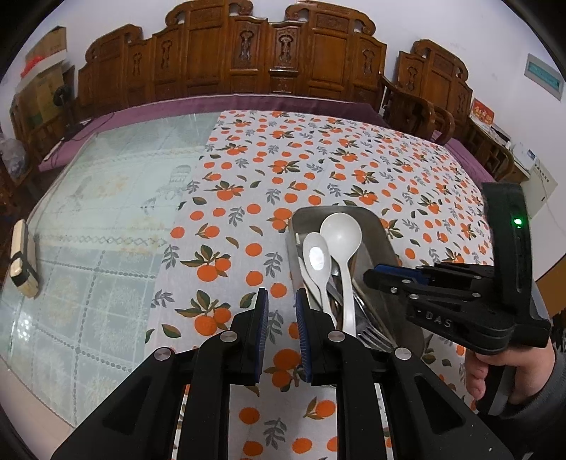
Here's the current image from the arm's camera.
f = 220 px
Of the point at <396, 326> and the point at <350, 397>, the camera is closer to the point at <350, 397>.
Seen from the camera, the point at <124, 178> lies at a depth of 366 millimeters.
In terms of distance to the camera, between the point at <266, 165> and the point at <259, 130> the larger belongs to the point at <259, 130>.
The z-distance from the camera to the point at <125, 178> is 366 millimeters.
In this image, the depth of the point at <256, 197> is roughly 345 millimeters.
